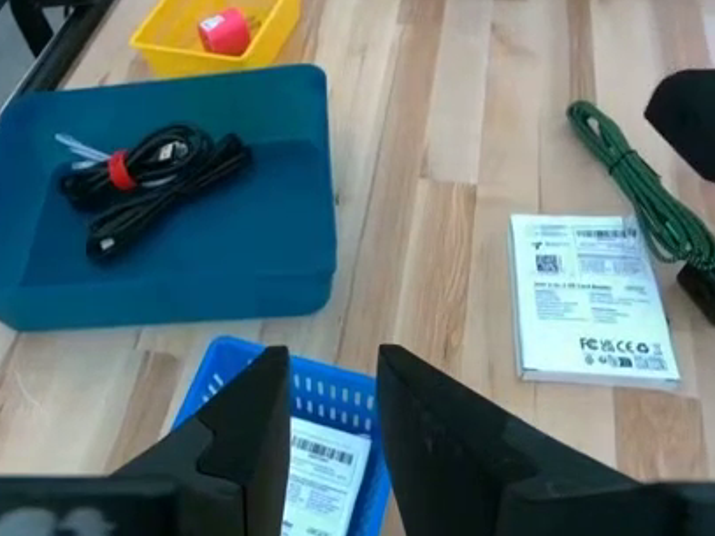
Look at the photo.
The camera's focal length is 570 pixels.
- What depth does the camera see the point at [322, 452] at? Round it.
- Its depth is about 30 cm.
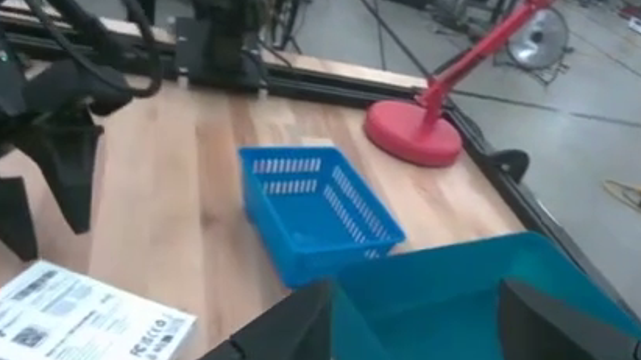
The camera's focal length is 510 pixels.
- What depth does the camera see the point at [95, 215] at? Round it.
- Its depth is about 46 cm.
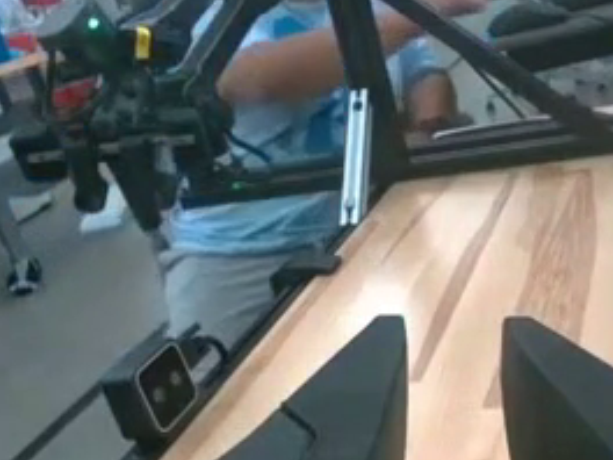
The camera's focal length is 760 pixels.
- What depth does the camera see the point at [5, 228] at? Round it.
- Its depth is about 350 cm.
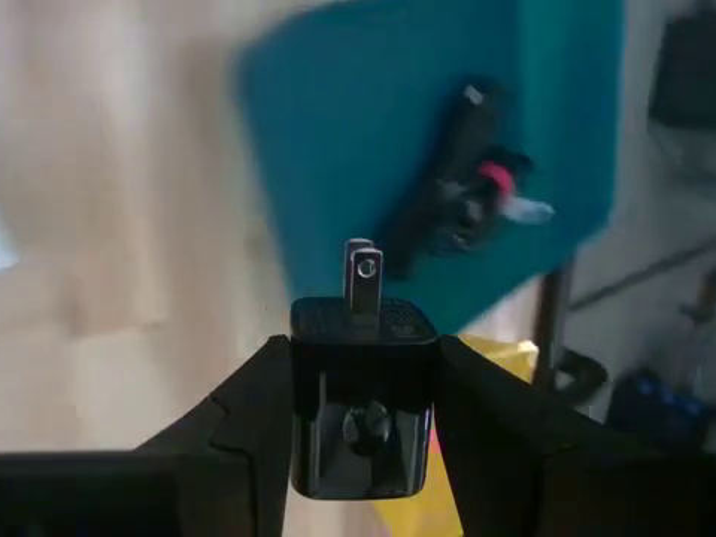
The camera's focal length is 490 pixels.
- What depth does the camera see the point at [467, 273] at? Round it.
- Its depth is about 34 cm.
